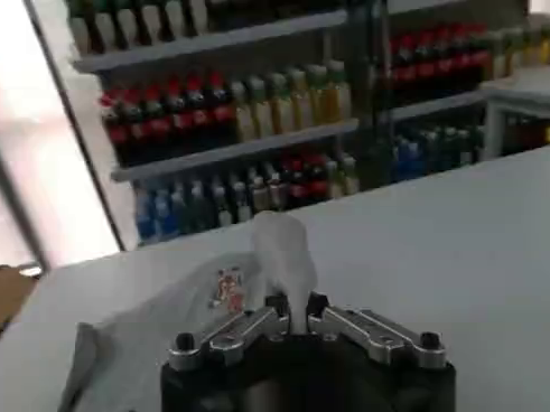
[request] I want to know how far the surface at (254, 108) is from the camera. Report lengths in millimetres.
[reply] Somewhere near 1283 millimetres.
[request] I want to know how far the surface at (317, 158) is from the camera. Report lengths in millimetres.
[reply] Somewhere near 1403 millimetres.
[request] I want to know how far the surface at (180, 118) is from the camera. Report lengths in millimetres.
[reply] Somewhere near 1237 millimetres.
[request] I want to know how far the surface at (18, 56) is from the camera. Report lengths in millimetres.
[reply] Somewhere near 1637 millimetres.
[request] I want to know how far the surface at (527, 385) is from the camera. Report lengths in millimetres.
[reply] Somewhere near 267 millimetres.
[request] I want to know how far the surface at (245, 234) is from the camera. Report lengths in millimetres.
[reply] Somewhere near 548 millimetres.
